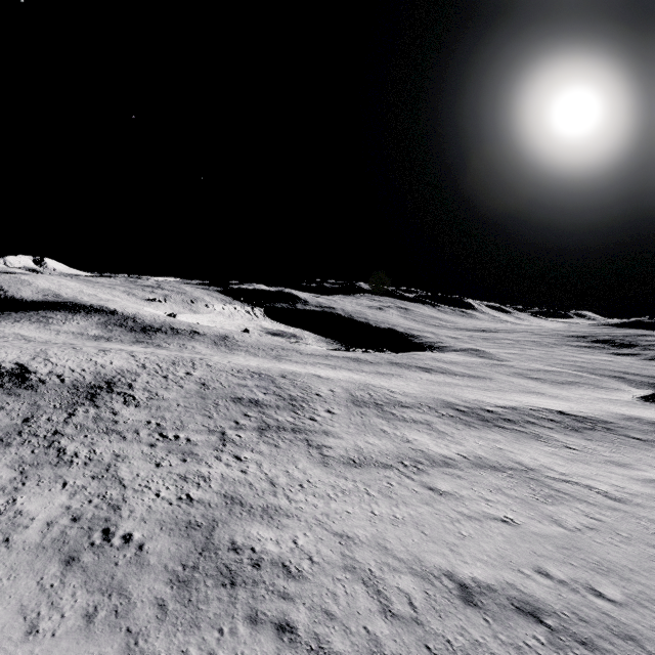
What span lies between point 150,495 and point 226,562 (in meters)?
7.16

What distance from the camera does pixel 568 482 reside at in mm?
22281

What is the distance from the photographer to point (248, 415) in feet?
102

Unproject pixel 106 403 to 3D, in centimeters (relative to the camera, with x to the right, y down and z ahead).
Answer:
(-2026, 700, 3008)

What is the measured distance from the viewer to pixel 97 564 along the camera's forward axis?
1244 cm

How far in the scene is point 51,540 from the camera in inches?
537

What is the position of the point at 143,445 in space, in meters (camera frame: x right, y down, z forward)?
(-12.98, 8.35, 23.14)

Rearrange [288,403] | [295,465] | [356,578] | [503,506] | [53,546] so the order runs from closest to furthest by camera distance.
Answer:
[356,578] < [53,546] < [503,506] < [295,465] < [288,403]

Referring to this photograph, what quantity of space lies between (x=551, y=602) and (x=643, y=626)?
254cm

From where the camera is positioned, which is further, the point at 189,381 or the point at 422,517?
the point at 189,381

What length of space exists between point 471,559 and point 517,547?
8.76 ft

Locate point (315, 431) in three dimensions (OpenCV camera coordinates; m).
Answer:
(-1.03, 9.08, 28.64)

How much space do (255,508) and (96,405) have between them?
21299 millimetres

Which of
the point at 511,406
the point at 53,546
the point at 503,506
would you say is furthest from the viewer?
the point at 511,406

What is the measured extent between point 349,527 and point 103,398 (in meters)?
27.4

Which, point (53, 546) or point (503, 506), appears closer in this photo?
point (53, 546)

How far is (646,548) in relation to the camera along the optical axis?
1495 centimetres

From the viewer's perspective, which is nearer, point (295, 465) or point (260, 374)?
point (295, 465)

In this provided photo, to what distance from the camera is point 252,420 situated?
2984cm

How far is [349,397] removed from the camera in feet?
131

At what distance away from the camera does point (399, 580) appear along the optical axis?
479 inches

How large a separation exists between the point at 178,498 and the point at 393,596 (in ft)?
38.5

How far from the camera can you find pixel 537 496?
1977cm
